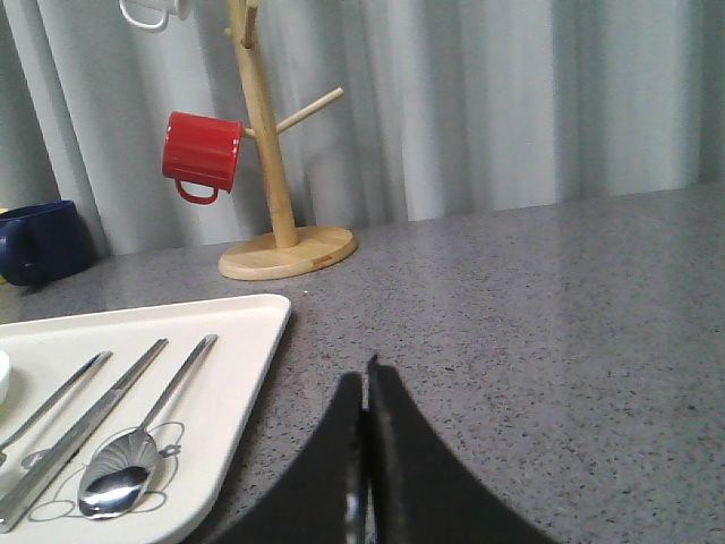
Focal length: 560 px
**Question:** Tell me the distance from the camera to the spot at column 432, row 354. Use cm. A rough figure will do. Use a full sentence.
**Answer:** The spot at column 432, row 354 is at a depth of 36 cm.

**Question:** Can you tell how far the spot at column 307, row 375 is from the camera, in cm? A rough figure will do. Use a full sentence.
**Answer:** Measured from the camera, the spot at column 307, row 375 is 36 cm away.

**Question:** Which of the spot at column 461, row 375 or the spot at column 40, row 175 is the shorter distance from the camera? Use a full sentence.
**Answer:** Measured from the camera, the closer of the spot at column 461, row 375 and the spot at column 40, row 175 is the spot at column 461, row 375.

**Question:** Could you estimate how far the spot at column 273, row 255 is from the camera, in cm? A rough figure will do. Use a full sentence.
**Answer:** In camera coordinates, the spot at column 273, row 255 has a depth of 58 cm.

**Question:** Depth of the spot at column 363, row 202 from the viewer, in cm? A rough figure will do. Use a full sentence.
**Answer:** From the lens, the spot at column 363, row 202 is about 68 cm away.

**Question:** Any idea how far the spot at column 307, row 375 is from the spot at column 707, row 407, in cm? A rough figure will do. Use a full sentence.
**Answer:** The vector from the spot at column 307, row 375 to the spot at column 707, row 407 has a length of 22 cm.

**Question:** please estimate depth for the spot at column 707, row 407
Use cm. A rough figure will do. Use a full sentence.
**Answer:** The distance between the lens and the spot at column 707, row 407 is 27 cm.

